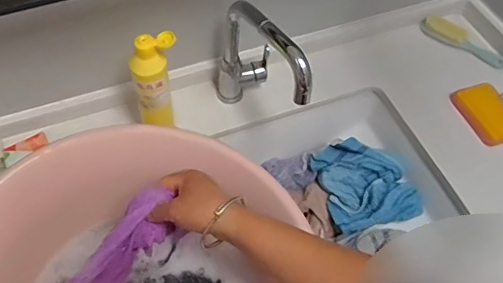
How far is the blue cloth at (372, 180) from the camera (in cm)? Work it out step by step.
Endpoints: (347, 137), (384, 224)
True size: about 16.2 cm
Apparent size = sqrt((384 - 347)^2 + (224 - 137)^2) = 95 px
Focal length: about 470 px
Depth = focal length * true size / apparent size = 470 * 16.2 / 95 = 80.1 cm
